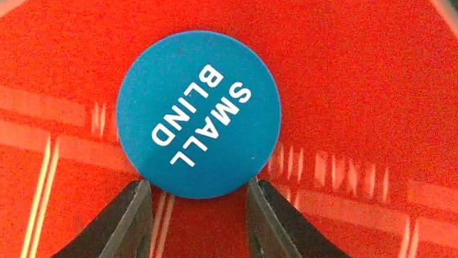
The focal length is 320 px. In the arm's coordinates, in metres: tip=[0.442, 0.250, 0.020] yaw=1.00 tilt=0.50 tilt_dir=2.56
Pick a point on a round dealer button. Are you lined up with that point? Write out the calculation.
Round dealer button: pixel (199, 103)
Going straight down, the gripper lands at: (198, 198)
Gap right in the picture ≈ 0.000 m
Gap up in the picture ≈ 0.027 m
Picture right, in the arm's axes = (cos(yaw), sin(yaw)) = (cos(1.00), sin(1.00)) = (0.540, 0.841)
Picture up, in the arm's axes = (-sin(yaw), cos(yaw)) = (-0.841, 0.540)
Move = gap right · picture right + gap up · picture up = 0.000 · (0.540, 0.841) + 0.027 · (-0.841, 0.540) = (-0.023, 0.015) m
Goal = tip + move = (0.442, 0.250) + (-0.023, 0.015) = (0.419, 0.265) m
Length of the move = √((-0.023)² + 0.015²) = 0.027 m
Lined up (within 0.02 m)? 0.027 ≥ 0.02, so no
